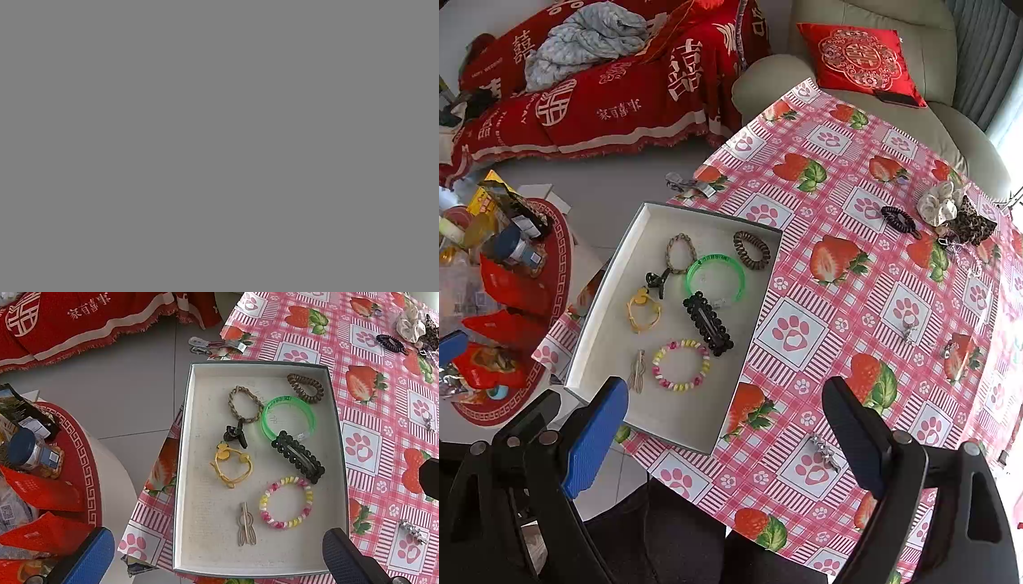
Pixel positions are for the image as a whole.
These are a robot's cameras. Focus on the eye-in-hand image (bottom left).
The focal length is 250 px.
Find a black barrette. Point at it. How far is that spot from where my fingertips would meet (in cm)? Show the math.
Where the fingertips would meet: at (216, 521), depth: about 13.1 cm
Black barrette: at (298, 455), depth: about 31.3 cm
Ahead = object depth - fingertip depth = 31.3 - 13.1 = 18.2 cm
Right of the fingertips: about 10.6 cm
Down from the fingertips: about -3.5 cm
Distance = sqrt(ahead^2 + right^2 + down^2) = sqrt(18.2^2 + 10.6^2 + (-3.5)^2) = 21.4 cm
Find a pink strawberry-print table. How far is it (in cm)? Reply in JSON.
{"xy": [370, 296], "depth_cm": 44.2}
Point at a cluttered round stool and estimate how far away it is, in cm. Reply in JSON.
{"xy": [112, 483], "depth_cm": 63.6}
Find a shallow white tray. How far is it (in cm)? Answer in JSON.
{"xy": [210, 557], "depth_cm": 29.6}
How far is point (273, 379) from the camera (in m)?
0.37
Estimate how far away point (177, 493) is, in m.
0.30
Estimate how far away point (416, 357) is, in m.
0.37
